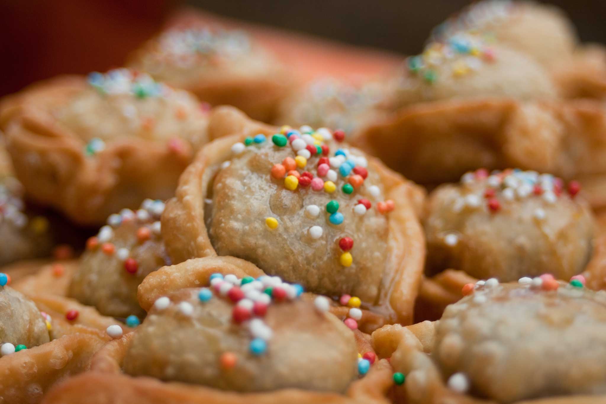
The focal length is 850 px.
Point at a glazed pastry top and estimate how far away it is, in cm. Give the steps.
Position in the image: (243, 339)
Opposite edges: (136, 332), (356, 346)
Span in the image = √((356 − 136)² + (346 − 332)²) = 220 px
Actual span ≈ 3.2 cm
Depth = focal length × actual span ÷ span in the image = 850 × 3.2 ÷ 220 = 12.4 cm
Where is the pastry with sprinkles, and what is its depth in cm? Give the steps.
Position in the image: (301, 213)
Opposite edges: (183, 173), (423, 253)
Span in the image = √((423 − 183)² + (253 − 173)²) = 253 px
Actual span ≈ 4.4 cm
Depth = focal length × actual span ÷ span in the image = 850 × 4.4 ÷ 253 = 14.8 cm
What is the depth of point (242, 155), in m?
0.15
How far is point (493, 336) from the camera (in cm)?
12.2
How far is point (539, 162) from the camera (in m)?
0.18
